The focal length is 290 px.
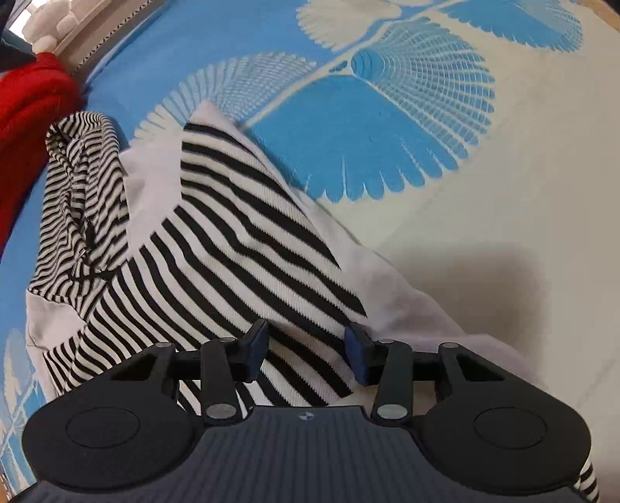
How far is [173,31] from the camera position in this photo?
38.3cm

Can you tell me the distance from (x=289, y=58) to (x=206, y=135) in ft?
0.458

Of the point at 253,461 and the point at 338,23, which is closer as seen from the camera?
the point at 253,461

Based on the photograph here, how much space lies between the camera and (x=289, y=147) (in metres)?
0.217

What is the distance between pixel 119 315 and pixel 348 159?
0.221 meters

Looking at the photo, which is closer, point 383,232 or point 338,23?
point 383,232

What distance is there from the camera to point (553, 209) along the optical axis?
14.5cm

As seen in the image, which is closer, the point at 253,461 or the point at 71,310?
the point at 253,461

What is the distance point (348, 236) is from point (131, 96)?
0.429 m

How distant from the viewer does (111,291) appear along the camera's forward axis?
0.207m

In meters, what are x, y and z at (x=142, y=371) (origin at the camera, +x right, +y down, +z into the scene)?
(-0.051, 0.034, 0.075)

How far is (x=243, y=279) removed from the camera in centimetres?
19.2

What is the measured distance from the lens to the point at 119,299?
206mm

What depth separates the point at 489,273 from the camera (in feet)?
0.500

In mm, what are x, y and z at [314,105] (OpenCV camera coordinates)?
(5, -133, 222)

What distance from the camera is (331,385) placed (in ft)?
0.529

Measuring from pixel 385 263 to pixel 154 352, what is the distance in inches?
4.96

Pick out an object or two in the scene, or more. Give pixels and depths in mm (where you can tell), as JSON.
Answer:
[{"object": "red garment", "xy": [30, 108]}, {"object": "blue-and-cream patterned cloth", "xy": [387, 135], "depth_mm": 195}]
